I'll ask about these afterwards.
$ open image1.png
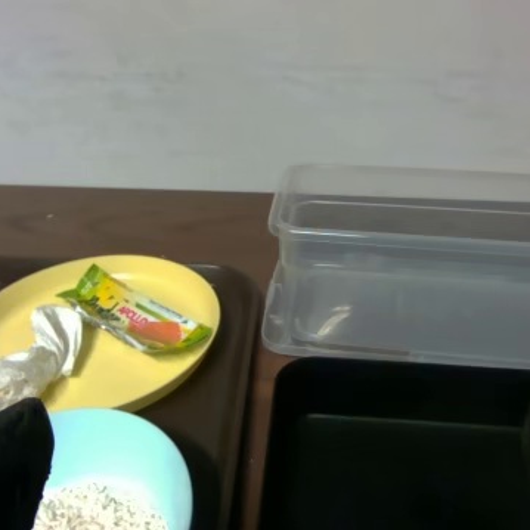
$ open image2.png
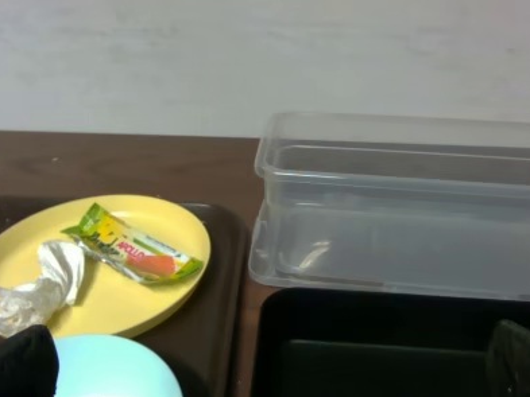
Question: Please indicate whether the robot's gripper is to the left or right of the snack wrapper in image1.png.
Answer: Right

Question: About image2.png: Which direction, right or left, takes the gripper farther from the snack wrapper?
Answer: Right

